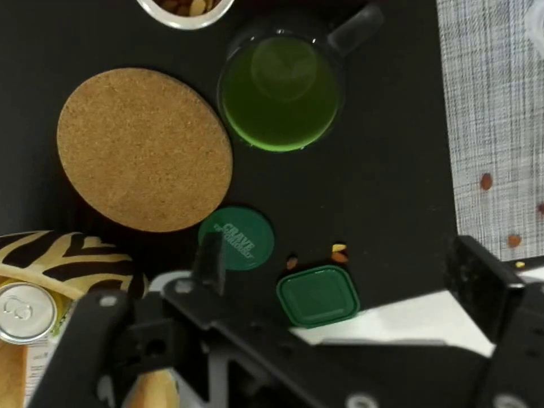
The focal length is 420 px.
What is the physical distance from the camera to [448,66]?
377mm

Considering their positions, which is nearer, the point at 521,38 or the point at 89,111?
the point at 521,38

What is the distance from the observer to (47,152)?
43.9 cm

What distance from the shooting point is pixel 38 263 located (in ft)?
1.10

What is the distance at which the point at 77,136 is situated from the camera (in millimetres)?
421

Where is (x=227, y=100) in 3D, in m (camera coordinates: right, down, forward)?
(-0.032, -0.074, 0.295)

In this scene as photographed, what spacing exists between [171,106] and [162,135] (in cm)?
3.3

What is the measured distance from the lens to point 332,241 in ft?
1.57

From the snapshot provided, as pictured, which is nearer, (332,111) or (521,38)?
(332,111)

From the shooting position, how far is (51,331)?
34.8 centimetres

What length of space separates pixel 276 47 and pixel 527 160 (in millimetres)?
291

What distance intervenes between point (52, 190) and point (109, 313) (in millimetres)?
421

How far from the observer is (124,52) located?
384 millimetres

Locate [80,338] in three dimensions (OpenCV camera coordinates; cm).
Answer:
(-4.3, 3.0, 9.1)

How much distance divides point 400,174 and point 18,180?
0.42 metres

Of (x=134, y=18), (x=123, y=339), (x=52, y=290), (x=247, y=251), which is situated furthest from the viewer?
(x=247, y=251)

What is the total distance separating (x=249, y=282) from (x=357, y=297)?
0.438 feet

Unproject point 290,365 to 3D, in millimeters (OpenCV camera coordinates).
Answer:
(4, 31, 79)

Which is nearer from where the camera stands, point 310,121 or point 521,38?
point 310,121

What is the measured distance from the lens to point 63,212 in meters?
0.48

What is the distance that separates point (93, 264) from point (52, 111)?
166 millimetres

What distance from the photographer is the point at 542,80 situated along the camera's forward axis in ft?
1.25

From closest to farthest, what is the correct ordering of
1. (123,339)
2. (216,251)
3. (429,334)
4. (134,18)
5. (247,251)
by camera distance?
1. (123,339)
2. (216,251)
3. (134,18)
4. (247,251)
5. (429,334)
